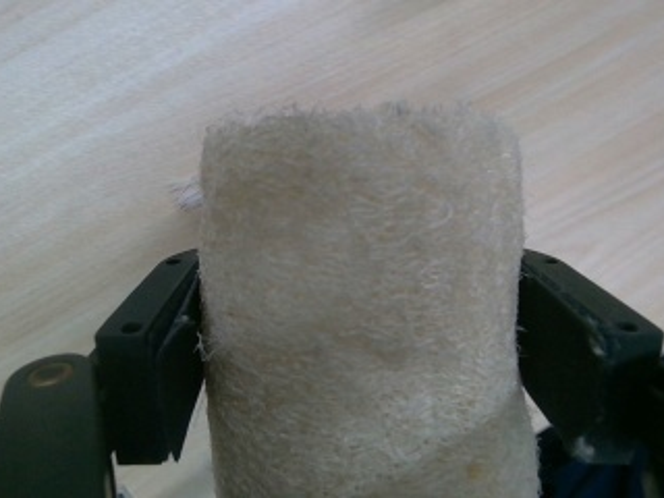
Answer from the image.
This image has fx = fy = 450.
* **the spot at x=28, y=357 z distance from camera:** 13.8 cm.
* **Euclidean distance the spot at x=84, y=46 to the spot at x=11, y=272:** 7.0 cm.
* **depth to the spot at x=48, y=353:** 14.0 cm.
